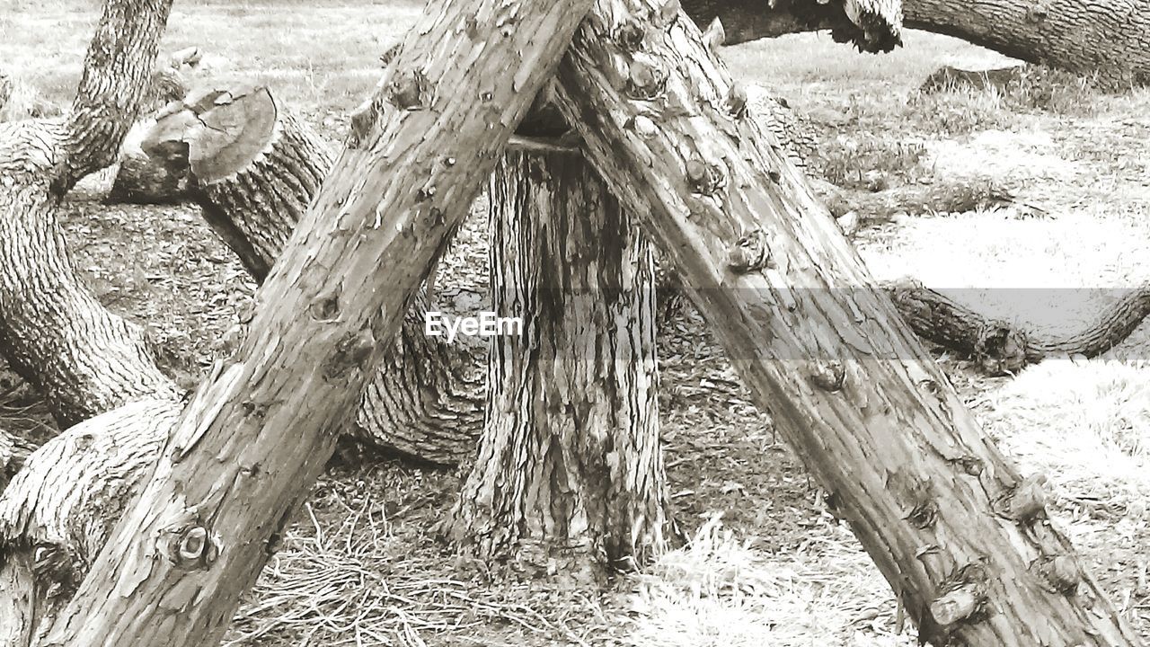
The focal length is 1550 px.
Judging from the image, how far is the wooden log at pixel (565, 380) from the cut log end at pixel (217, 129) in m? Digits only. 0.8
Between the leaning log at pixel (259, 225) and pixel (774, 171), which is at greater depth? leaning log at pixel (259, 225)
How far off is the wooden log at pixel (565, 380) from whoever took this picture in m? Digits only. 3.0
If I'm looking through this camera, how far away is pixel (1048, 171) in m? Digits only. 3.4
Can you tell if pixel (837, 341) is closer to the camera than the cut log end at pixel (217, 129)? Yes.
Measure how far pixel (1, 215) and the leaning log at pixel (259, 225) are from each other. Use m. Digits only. 0.9
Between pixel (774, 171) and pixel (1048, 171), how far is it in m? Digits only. 1.2
